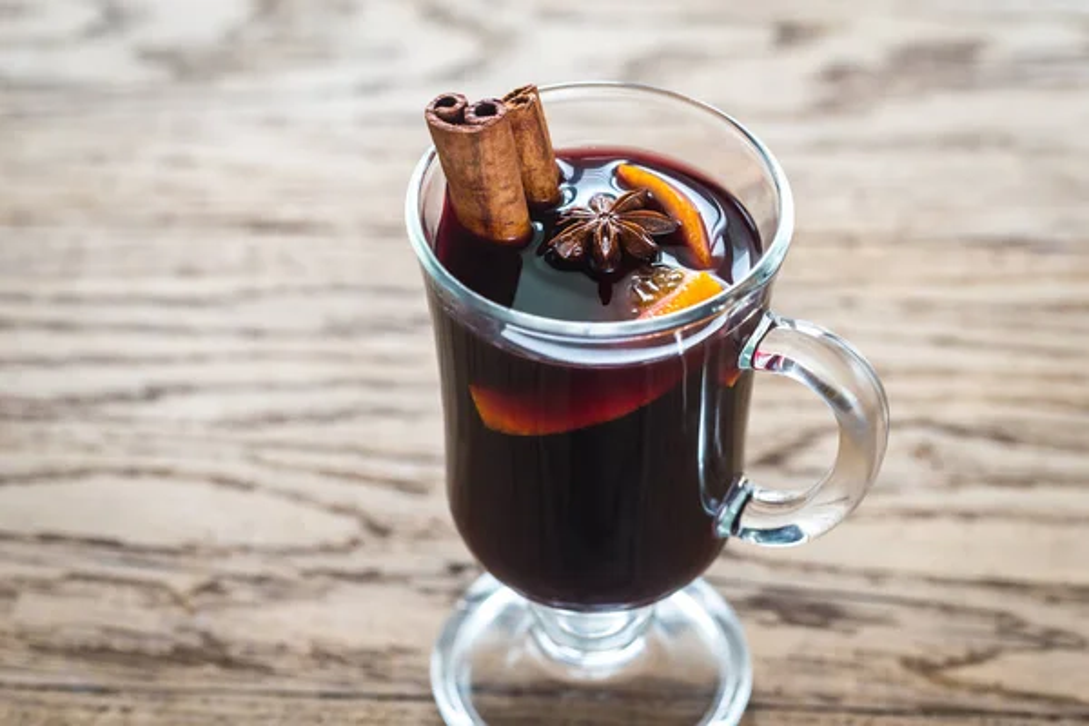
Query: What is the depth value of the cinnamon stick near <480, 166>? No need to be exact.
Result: 40 cm
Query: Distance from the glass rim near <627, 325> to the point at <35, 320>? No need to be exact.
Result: 23 cm
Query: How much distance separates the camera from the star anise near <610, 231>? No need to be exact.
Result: 41 cm
